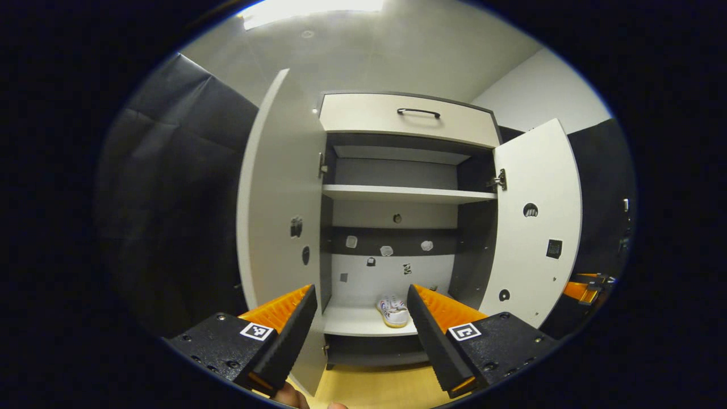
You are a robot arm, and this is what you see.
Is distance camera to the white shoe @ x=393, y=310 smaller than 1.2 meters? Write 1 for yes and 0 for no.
1

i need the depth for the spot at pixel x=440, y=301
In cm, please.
Roughly 10.4 centimeters.

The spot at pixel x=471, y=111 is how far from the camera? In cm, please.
Roughly 41.4 centimeters.

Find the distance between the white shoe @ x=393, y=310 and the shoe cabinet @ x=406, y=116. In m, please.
Roughly 0.631 meters.

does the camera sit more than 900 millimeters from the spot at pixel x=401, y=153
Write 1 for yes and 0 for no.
0

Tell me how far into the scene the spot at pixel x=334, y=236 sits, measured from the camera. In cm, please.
Roughly 64.2 centimeters.

